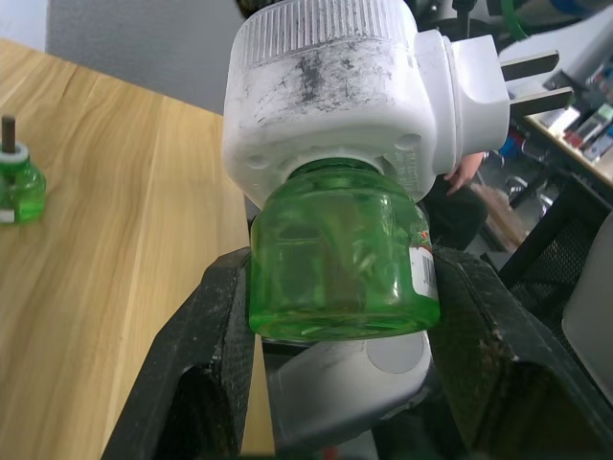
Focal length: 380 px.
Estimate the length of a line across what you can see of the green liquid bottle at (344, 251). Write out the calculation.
Real size ~ 3.7 cm
Opposite edges: (251, 255), (429, 248)
Apparent size = sqrt((429 - 251)**2 + (255 - 248)**2) = 178 px
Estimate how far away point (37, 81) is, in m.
0.404
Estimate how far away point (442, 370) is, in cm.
7.8
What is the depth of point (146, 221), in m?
0.321
